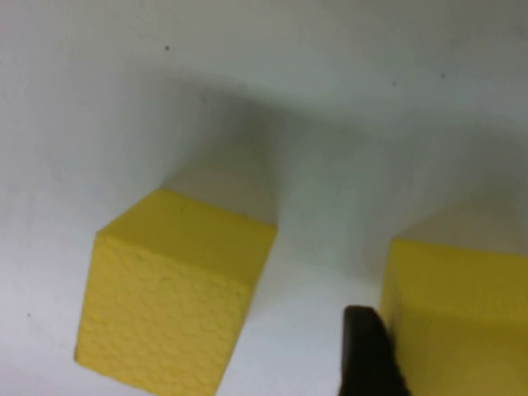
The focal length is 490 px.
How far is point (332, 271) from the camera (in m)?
0.14
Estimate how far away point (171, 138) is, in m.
0.14
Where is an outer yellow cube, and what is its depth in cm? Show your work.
Position in the image: (178, 261)
Edges: (91, 267), (244, 320)
Size in the image = sqrt((244 - 91)^2 + (320 - 267)^2) = 162 px
Actual size ≈ 3.4 cm
Distance = focal length * actual size / size in the image = 490 * 3.4 / 162 = 10.3 cm
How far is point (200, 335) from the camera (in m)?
0.11
